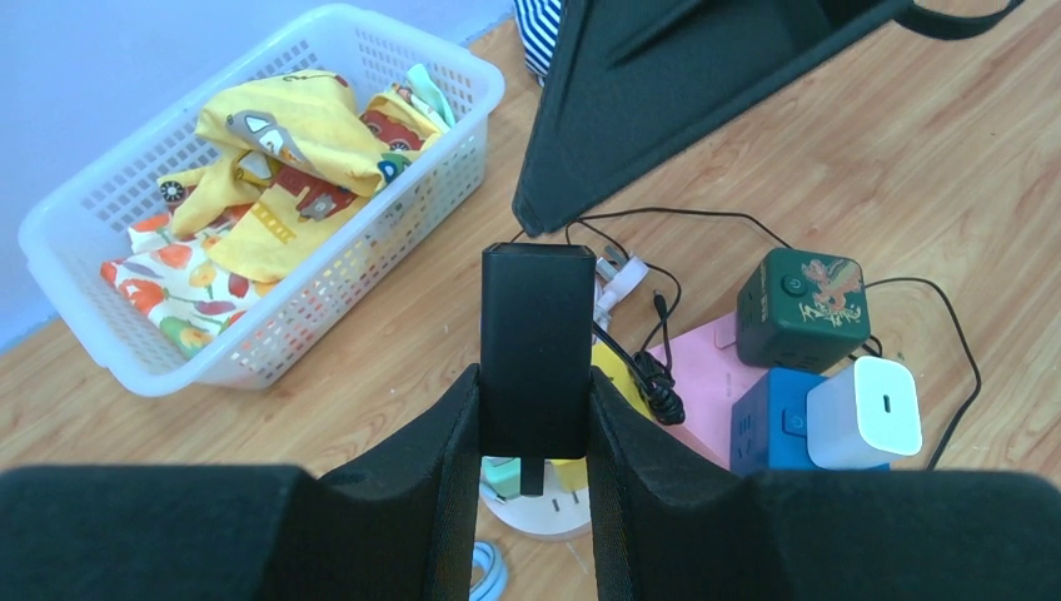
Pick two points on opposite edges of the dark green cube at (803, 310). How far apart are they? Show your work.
True span ≈ 7.2 cm
Edge pixels: (738, 303), (867, 317)
Apparent span = sqrt((867 - 738)^2 + (317 - 303)^2) = 130 px
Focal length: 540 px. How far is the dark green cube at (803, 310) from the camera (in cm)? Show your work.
Distance from the camera = focal length * true span / apparent span = 540 * 7.2 / 130 = 29.9 cm
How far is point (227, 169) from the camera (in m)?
0.47
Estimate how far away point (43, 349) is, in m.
0.50
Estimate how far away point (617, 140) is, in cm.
11.0
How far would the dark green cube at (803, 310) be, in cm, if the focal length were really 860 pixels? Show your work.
Distance from the camera = focal length * true span / apparent span = 860 * 7.2 / 130 = 47.6 cm
